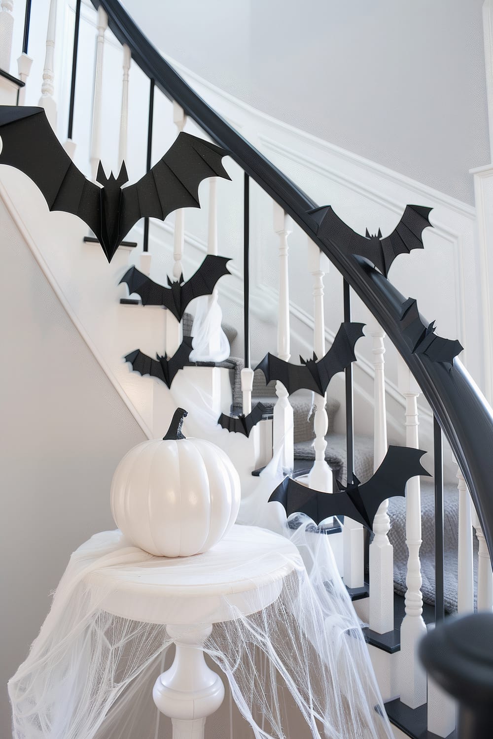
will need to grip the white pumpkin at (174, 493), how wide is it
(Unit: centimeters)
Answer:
Looks like 21.0 cm.
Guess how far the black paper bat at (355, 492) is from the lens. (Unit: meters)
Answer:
1.270 m from the camera.
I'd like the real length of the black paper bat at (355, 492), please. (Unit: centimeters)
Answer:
Best guess, 30.5 cm.
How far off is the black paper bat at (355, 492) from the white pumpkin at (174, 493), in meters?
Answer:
Looks like 0.390 m.
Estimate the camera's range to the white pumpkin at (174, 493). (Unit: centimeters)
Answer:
Roughly 105.8 cm from the viewpoint.
